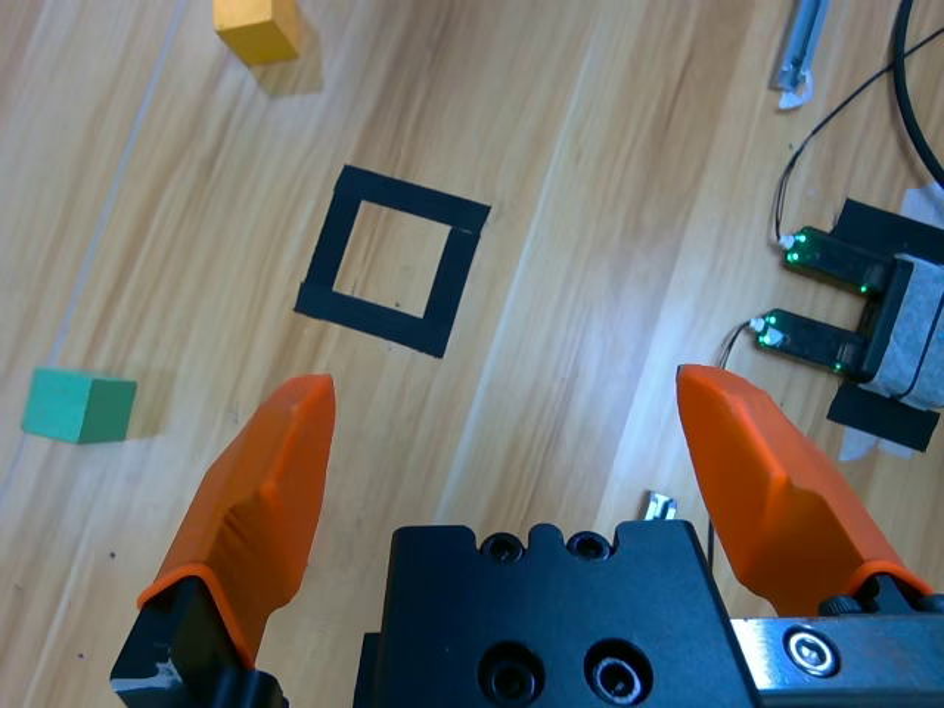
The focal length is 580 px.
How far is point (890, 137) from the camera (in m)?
0.346
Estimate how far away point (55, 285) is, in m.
0.397
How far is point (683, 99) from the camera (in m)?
0.362
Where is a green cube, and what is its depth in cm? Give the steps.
Pixel: (74, 406)
Endpoints: (72, 442), (85, 372)
Size in the image = sqrt((85 - 72)**2 + (442 - 372)**2) = 71 px
True size ~ 4.2 cm
Depth = focal length * true size / size in the image = 580 * 4.2 / 71 = 34.3 cm
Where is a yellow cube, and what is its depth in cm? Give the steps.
Pixel: (260, 30)
Endpoints: (217, 32), (300, 32)
Size in the image = 300 - 217 = 83 px
True size ~ 5.3 cm
Depth = focal length * true size / size in the image = 580 * 5.3 / 83 = 37.0 cm
